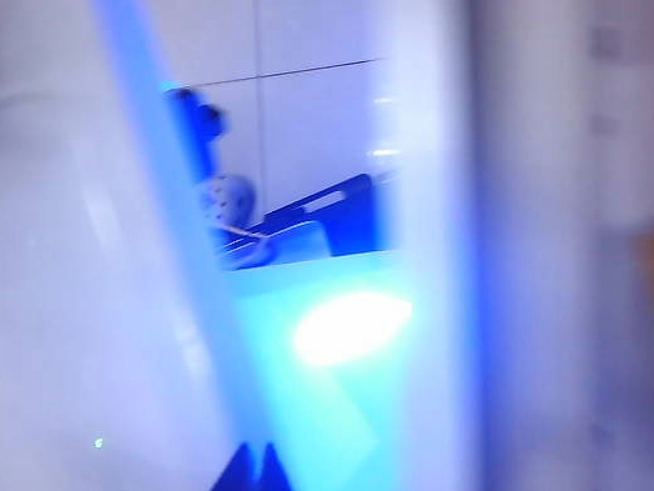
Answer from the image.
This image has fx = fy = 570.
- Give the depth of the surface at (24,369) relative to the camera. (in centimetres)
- About 21.7 cm.
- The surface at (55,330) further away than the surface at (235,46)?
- No.
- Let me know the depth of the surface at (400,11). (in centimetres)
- About 14.6 cm.
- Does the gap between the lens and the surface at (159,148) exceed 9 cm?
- Yes.
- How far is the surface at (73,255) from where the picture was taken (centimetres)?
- About 19.0 cm.
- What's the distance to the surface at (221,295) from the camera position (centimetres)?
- About 17.6 cm.
